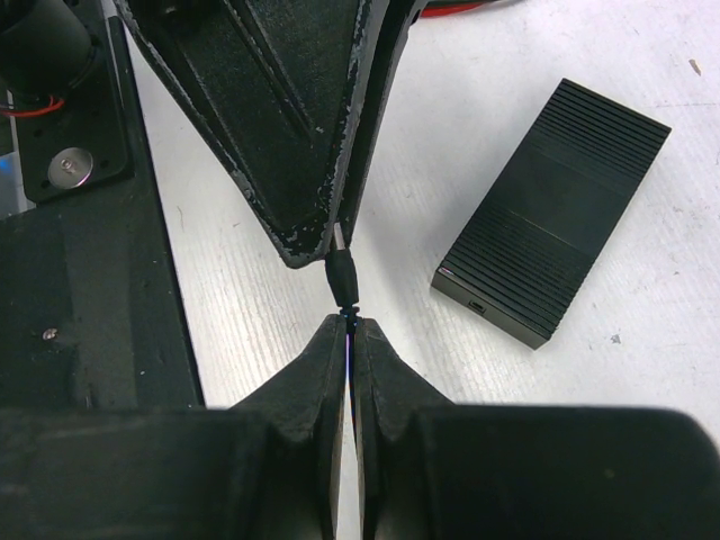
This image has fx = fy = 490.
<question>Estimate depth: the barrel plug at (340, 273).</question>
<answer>14.5 centimetres</answer>
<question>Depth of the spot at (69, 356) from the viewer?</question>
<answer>28.1 centimetres</answer>
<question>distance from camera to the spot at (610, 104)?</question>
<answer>27.0 centimetres</answer>
